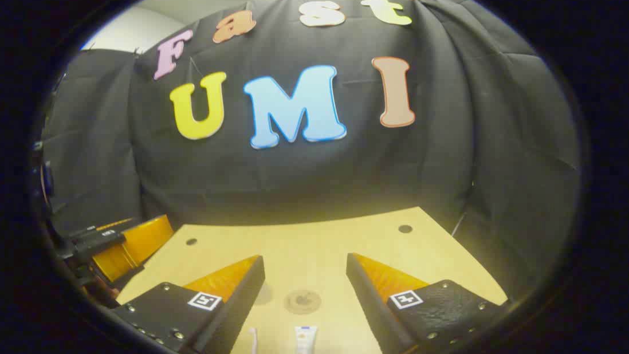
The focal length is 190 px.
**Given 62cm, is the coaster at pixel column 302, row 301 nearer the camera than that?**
Yes.

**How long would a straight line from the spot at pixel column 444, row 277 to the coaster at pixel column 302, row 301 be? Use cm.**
34.4cm.

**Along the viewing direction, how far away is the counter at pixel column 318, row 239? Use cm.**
57.6cm.

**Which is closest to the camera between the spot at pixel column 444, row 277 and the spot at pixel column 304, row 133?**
The spot at pixel column 444, row 277.

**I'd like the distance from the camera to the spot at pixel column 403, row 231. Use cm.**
54.6cm.

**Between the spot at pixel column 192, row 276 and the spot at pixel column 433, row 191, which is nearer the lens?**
The spot at pixel column 192, row 276.

